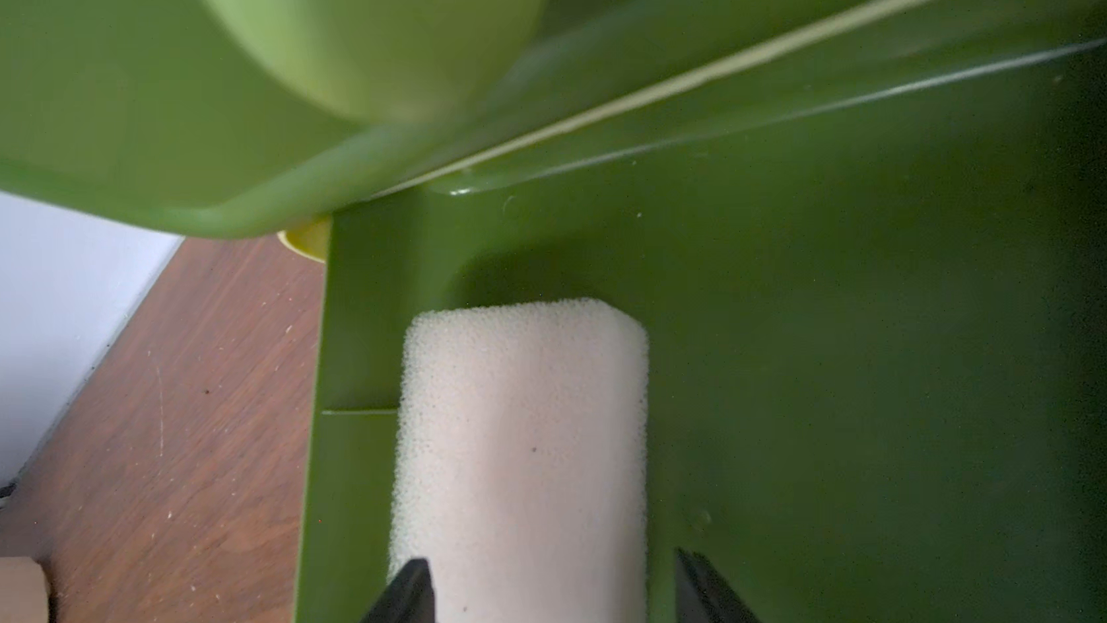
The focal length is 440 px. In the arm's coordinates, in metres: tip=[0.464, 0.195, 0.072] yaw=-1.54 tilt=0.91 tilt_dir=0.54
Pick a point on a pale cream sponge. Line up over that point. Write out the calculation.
Pale cream sponge: at (520, 462)
Where the gripper would land: (568, 569)
Error right in the picture ~ -0.012 m
Error up in the picture ~ 0.023 m
Picture right, in the arm's axes = (cos(yaw), sin(yaw)) = (cos(-1.54), sin(-1.54)) = (0.031, -1.000)
Picture up, in the arm's axes = (-sin(yaw), cos(yaw)) = (1.000, 0.031)
Move = error right * picture right + error up * picture up = -0.012 * (0.031, -1.000) + 0.023 * (1.000, 0.031) = (0.023, 0.013) m
Target = tip + move = (0.464, 0.195) + (0.023, 0.013) = (0.487, 0.208) m
Distance to move = sqrt(0.023**2 + 0.013**2) = 0.026 m
Lined up before moving (within 0.02 m)? 0.026 >= 0.02, so no
